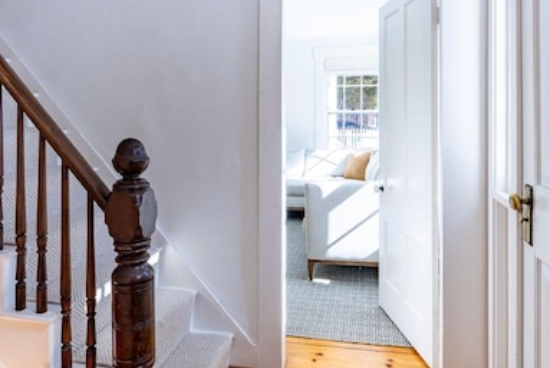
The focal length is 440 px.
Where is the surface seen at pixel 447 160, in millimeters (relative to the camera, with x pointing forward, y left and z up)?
(2009, -772, 111)

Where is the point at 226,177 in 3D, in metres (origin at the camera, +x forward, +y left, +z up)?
(2.23, 0.25, 0.04)

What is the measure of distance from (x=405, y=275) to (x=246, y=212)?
968 mm

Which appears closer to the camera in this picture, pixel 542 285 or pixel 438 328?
pixel 542 285

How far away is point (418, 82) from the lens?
2291 millimetres

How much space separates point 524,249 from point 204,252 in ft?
4.65

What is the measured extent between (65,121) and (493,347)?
238 centimetres

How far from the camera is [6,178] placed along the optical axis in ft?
6.95

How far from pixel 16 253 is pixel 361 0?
3965 mm

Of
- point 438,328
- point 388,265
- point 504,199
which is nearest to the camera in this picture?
point 504,199

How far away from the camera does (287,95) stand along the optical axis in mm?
6294

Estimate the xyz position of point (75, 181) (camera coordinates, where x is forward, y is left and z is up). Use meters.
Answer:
(2.41, 1.11, 0.02)

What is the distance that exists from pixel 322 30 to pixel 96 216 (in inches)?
169

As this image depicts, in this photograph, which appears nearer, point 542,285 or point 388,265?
point 542,285

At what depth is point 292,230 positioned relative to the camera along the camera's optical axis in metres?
4.93

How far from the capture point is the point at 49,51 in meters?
2.37

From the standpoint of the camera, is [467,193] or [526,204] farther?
[467,193]

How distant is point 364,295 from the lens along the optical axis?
3.13 metres

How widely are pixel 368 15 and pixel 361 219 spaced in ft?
9.20

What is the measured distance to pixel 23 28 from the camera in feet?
7.85

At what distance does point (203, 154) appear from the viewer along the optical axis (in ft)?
7.35

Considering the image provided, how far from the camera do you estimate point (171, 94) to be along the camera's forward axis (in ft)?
7.35

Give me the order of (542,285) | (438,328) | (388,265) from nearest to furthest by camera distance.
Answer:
(542,285) < (438,328) < (388,265)
